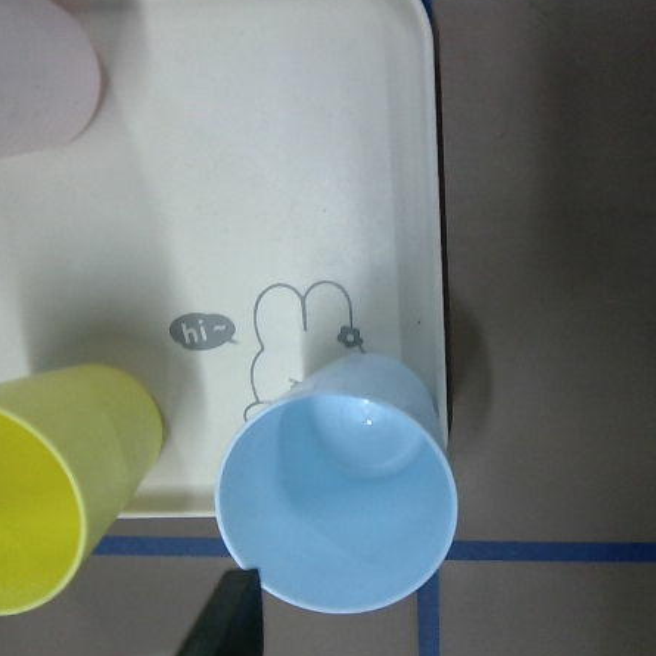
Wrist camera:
Along the tool axis, the pink cup sits beyond the tool tip by 6.2 cm.
Measured sideways from the fingers, the position of the pink cup is 13.5 cm left.
In the tool frame, the pink cup's up/down displacement from the approach line is 13.6 cm up.
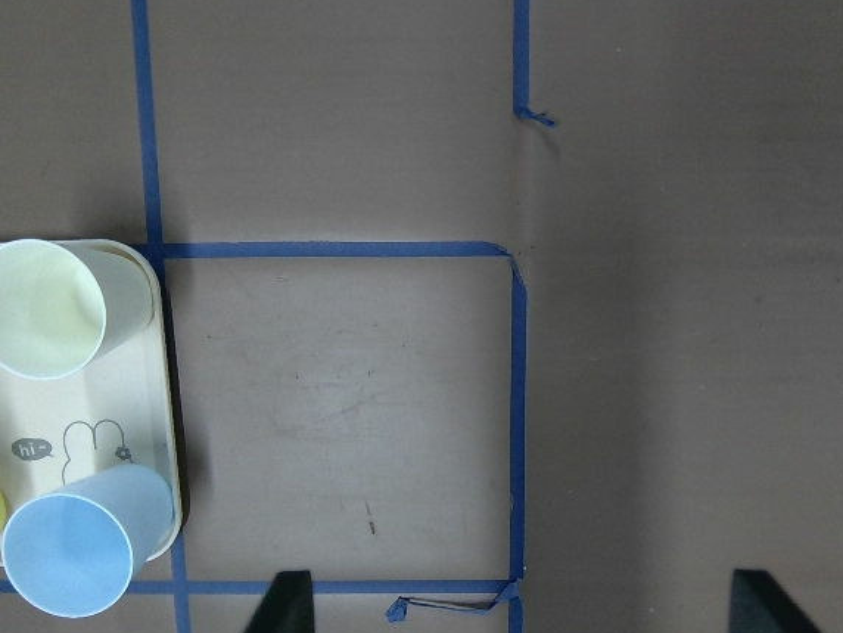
Along the tool axis, the cup seen at (80, 540) sits beyond the tool tip by 27.7 cm.
Measured sideways from the fingers, the position of the cup seen at (80, 540) is 27.5 cm left.
